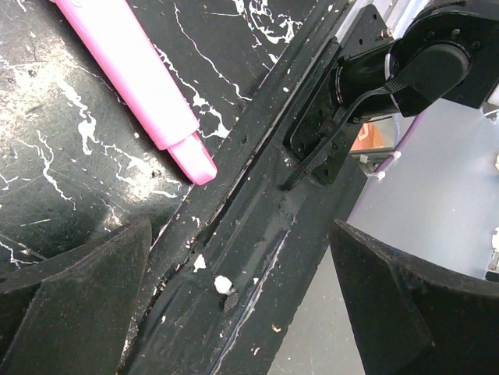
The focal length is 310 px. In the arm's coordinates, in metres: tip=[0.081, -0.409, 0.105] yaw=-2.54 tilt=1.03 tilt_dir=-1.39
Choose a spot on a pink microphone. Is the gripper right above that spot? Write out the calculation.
Pink microphone: at (106, 25)
Spot straight below the gripper: (174, 217)
Error right in the image ≈ -0.054 m
Error up in the image ≈ 0.107 m
Image right, in the arm's axes = (cos(yaw), sin(yaw)) = (cos(-2.54), sin(-2.54)) = (-0.824, -0.566)
Image up, in the arm's axes = (-sin(yaw), cos(yaw)) = (0.566, -0.824)
Move = error right × image right + error up × image up = -0.054 × (-0.824, -0.566) + 0.107 × (0.566, -0.824) = (0.105, -0.058) m
Target = tip + move = (0.081, -0.409) + (0.105, -0.058) = (0.186, -0.467) m
Length of the move = √(0.105² + (-0.058)²) = 0.120 m
Lined up (within 0.02 m)? 0.120 ≥ 0.02, so no
